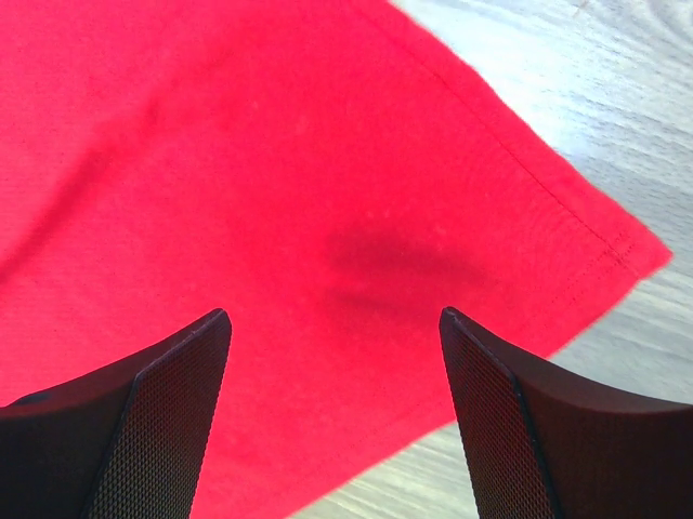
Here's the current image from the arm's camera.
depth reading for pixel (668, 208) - 7 inches.
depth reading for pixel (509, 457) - 3 inches.
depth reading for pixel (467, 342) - 5 inches.
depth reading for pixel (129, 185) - 8 inches.
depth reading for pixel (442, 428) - 9 inches.
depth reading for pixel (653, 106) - 6 inches.
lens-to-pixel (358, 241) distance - 8 inches.
